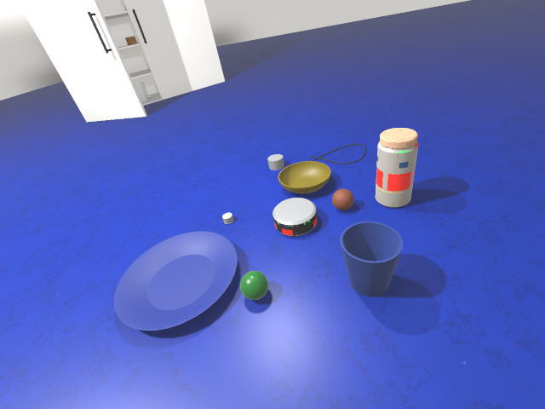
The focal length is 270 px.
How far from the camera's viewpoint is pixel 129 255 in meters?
0.562

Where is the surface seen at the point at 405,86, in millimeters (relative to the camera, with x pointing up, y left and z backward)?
(488, -552, -1138)

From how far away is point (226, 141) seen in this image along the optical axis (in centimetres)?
98.9

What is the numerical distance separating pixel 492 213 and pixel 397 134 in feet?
0.712

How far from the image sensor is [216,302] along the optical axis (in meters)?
0.430

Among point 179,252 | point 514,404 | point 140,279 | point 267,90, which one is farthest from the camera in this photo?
point 267,90

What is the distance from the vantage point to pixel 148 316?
0.417m

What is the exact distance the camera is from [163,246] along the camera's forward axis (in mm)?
534

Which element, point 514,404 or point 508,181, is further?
point 508,181

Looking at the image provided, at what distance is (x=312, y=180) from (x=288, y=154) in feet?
0.583

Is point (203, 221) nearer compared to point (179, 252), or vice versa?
point (179, 252)

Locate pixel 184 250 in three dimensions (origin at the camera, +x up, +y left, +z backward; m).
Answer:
(-0.090, 0.170, -0.531)

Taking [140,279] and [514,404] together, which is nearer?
[514,404]

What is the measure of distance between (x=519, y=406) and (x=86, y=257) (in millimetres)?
712

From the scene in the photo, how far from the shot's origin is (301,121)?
40.08 inches

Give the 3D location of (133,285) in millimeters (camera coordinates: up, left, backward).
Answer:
(-140, 239, -471)

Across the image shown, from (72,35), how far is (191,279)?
151.3cm

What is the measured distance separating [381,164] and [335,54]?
6.228 ft

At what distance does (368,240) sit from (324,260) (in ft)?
0.283

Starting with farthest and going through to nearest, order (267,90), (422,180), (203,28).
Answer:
1. (203,28)
2. (267,90)
3. (422,180)

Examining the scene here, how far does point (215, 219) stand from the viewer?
0.611m

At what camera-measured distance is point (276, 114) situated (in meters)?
1.135

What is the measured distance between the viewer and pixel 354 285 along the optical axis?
0.393 metres
